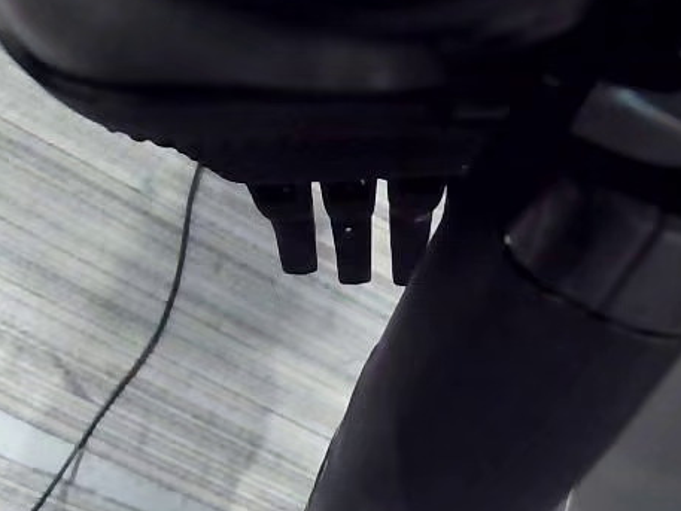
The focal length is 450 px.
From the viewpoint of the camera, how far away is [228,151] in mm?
76

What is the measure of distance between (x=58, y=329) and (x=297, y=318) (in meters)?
0.28

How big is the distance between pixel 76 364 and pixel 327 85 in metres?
0.62

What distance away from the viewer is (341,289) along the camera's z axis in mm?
662

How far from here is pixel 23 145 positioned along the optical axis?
643mm

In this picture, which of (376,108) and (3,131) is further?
(3,131)

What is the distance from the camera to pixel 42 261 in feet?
1.97

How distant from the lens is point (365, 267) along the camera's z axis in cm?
17.0

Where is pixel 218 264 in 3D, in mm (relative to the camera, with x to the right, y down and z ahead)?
(-165, 15, 641)

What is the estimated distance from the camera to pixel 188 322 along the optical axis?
1.993 ft

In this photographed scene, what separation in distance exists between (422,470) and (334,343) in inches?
22.85

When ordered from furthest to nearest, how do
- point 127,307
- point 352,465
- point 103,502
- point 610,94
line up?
1. point 127,307
2. point 103,502
3. point 352,465
4. point 610,94

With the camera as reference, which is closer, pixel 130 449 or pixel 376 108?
pixel 376 108

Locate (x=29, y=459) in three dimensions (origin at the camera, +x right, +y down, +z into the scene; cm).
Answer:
(-34.8, 23.1, 52.9)

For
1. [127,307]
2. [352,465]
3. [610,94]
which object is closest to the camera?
[610,94]

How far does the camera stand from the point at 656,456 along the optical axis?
11.82 inches

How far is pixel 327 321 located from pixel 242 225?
0.595ft

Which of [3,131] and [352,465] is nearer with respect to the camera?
[352,465]

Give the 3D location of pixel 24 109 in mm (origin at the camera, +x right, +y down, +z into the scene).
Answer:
(-412, -188, 661)

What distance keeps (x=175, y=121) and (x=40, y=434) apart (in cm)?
61.3

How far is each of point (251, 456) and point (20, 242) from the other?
38.7cm

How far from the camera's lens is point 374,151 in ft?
0.24

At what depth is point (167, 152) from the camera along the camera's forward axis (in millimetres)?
678
